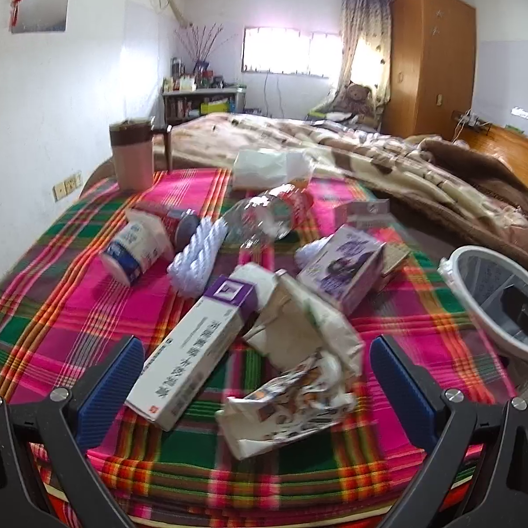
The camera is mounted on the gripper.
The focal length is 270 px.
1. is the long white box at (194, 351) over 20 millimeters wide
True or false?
true
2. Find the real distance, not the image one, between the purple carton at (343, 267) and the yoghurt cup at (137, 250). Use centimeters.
Straight line: 19.2 centimeters.
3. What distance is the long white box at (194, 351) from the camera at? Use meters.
Roughly 0.171 meters.
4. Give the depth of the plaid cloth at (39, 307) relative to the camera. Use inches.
Its depth is about 8.5 inches.
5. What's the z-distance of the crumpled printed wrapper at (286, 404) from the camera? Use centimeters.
Estimated at 14.7 centimeters.
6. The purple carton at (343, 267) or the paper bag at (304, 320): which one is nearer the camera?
The paper bag is the nearer one.
